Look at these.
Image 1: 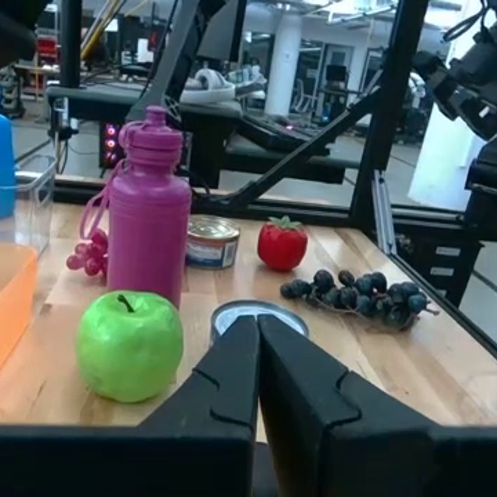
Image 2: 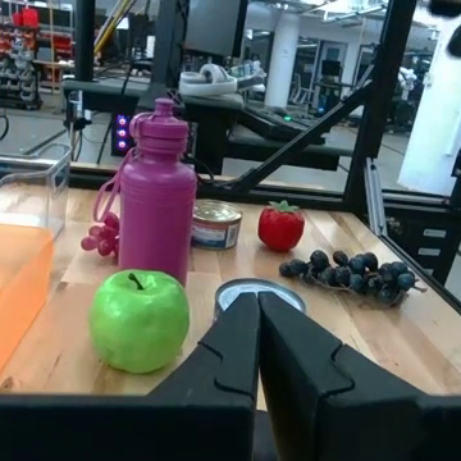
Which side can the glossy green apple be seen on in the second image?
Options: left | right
left
